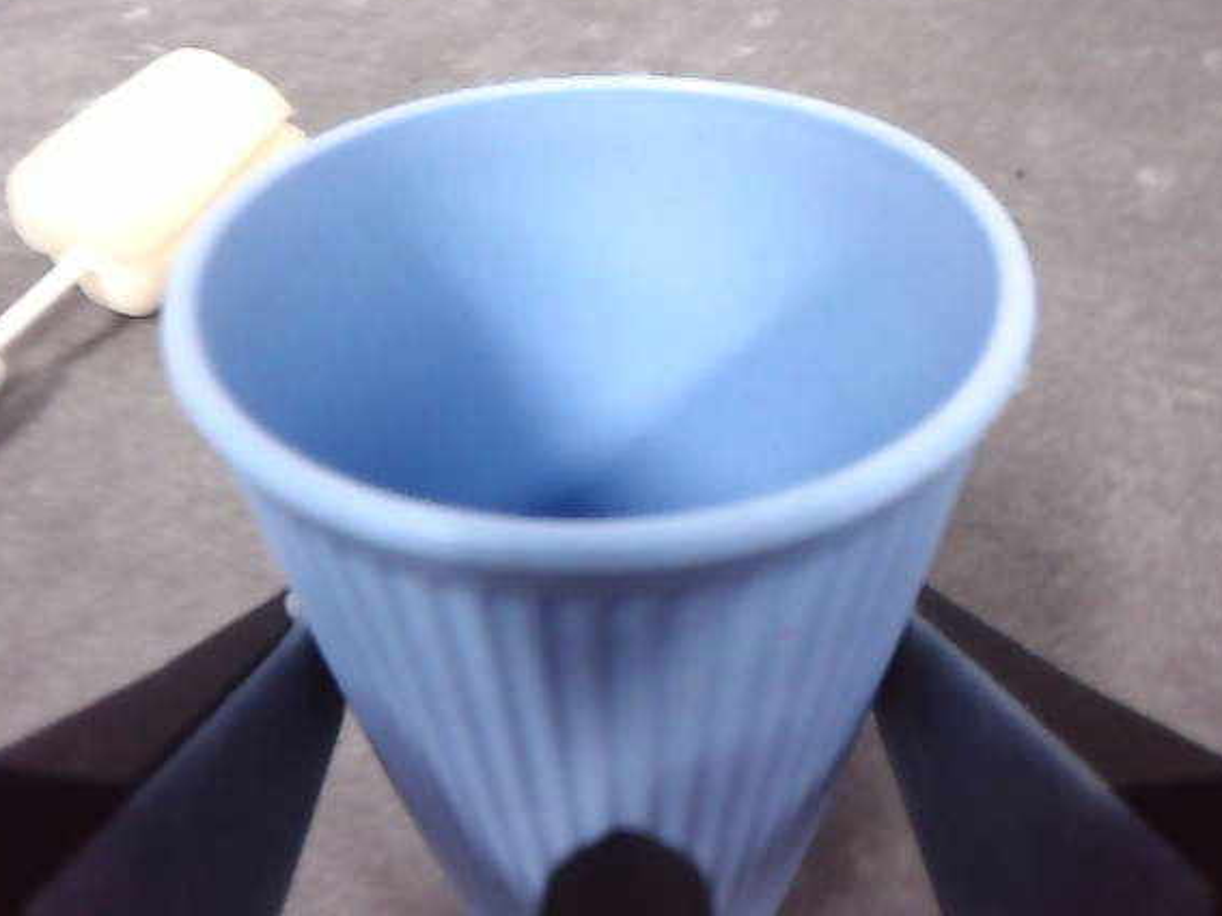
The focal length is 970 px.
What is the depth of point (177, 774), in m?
0.083
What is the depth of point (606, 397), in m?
0.136
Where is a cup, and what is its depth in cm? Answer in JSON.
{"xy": [595, 423], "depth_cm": 13.8}
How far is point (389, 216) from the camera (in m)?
0.111
